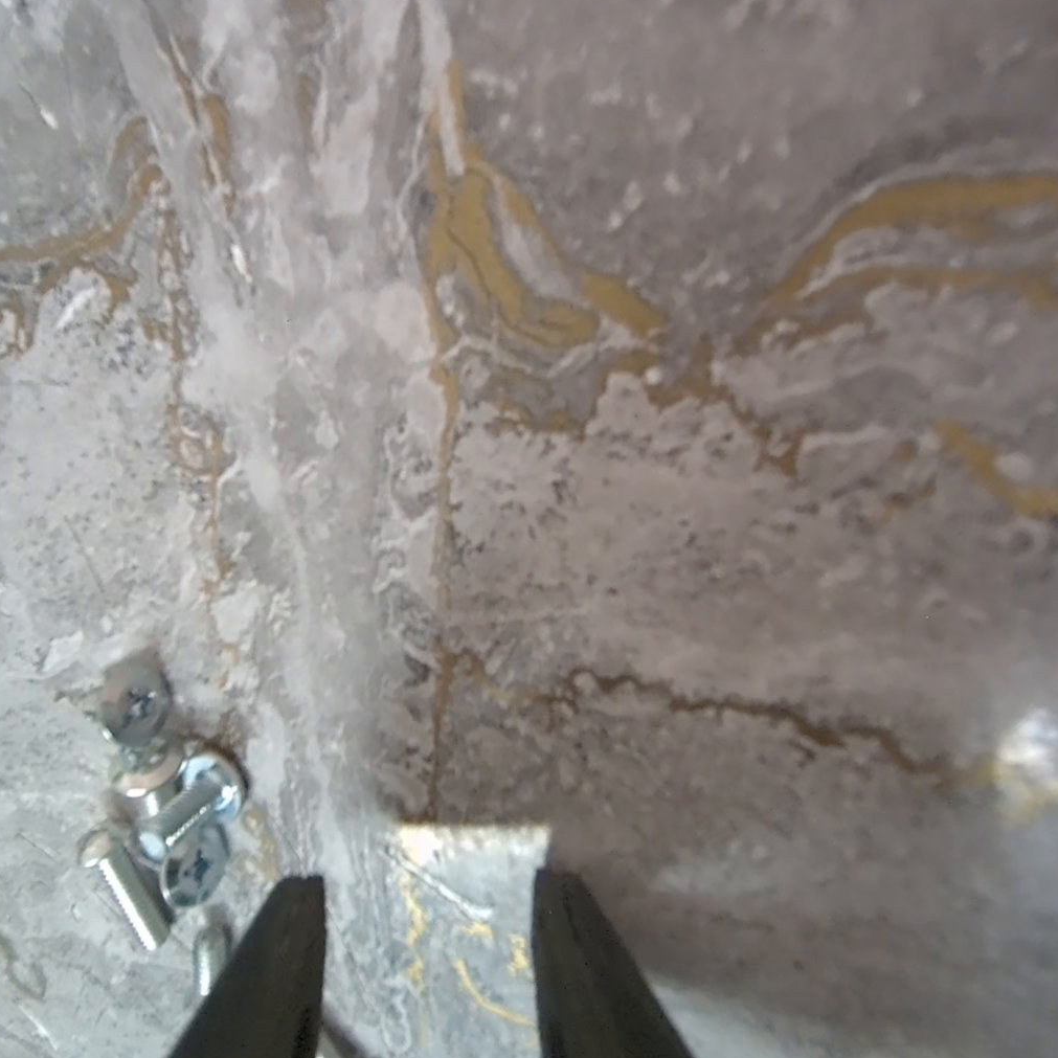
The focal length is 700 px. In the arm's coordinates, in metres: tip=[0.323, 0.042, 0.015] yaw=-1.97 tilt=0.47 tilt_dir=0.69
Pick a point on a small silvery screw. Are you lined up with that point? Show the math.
Small silvery screw: pixel (102, 853)
Where the gripper would land: (461, 870)
Error right in the picture: about -0.071 m
Error up in the picture: about -0.019 m (as if seen from straight overhead; perspective puts the point's pixel above the landing spot)
Picture right, in the arm's axes = (cos(yaw), sin(yaw)) = (cos(-1.97), sin(-1.97)) = (-0.389, -0.921)
Picture up, in the arm's axes = (-sin(yaw), cos(yaw)) = (0.921, -0.389)
Move = error right * picture right + error up * picture up = -0.071 * (-0.389, -0.921) + (-0.019) * (0.921, -0.389) = (0.010, 0.073) m
Target = tip + move = (0.323, 0.042) + (0.010, 0.073) = (0.333, 0.115) m
Distance to move = sqrt(0.010^2 + 0.073^2) = 0.074 m
Lined up (within 0.02 m)? 0.074 >= 0.02, so no
